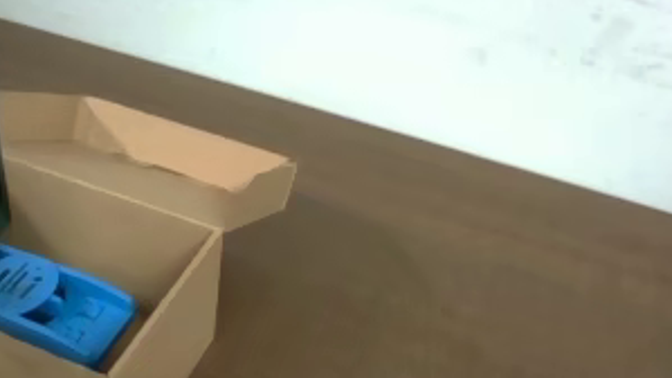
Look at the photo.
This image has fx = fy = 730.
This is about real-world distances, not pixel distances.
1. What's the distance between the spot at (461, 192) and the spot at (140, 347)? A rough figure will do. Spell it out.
forty-one centimetres
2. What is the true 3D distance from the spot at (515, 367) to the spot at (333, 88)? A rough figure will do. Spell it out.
thirty-five centimetres
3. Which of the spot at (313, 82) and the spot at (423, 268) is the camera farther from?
the spot at (313, 82)
